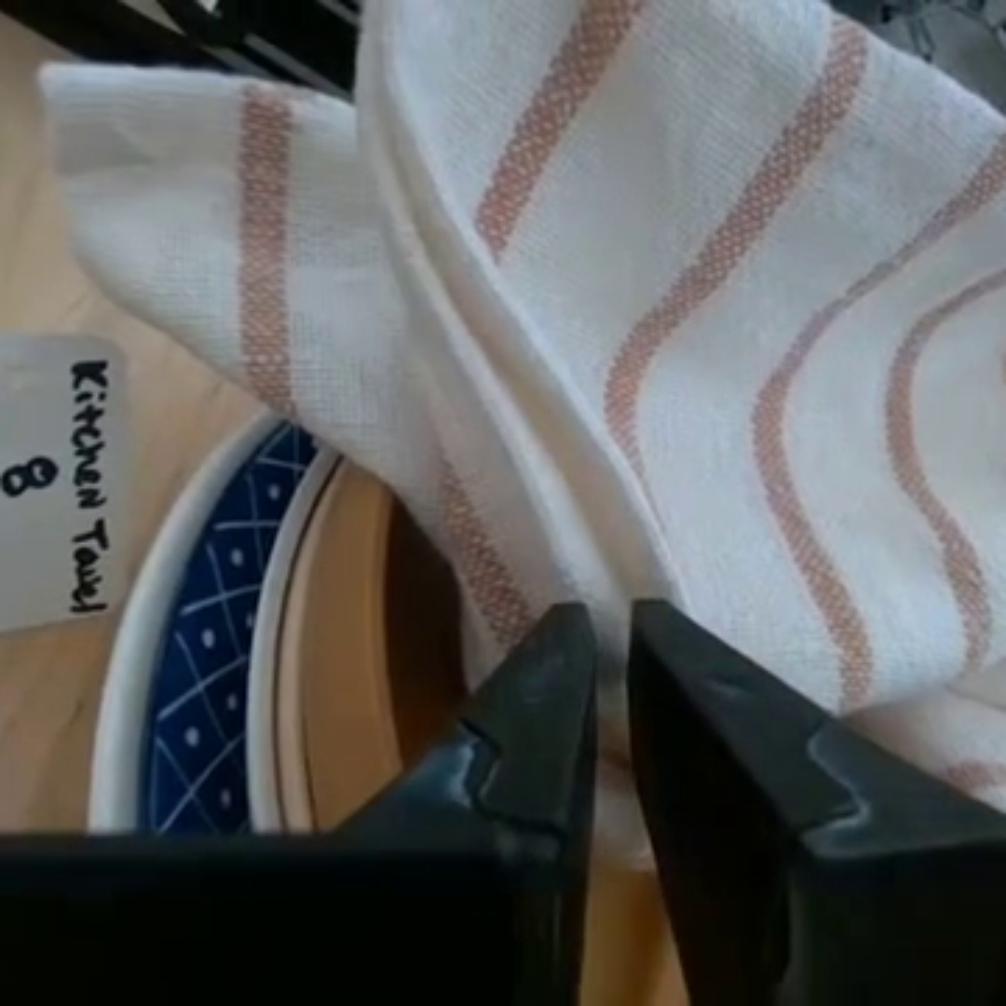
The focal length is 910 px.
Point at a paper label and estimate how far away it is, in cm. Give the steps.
Location: (6, 401)
Edges: (9, 333), (9, 630)
Size in pixels = 630 - 333 = 297 px
Actual size ≈ 4.9 cm
Depth = focal length * actual size / size in pixels = 910 * 4.9 / 297 = 15.0 cm
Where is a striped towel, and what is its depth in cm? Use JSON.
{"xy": [758, 361], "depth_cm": 16.0}
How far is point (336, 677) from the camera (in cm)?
12.0
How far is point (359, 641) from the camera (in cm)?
12.0
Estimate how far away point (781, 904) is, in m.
0.06
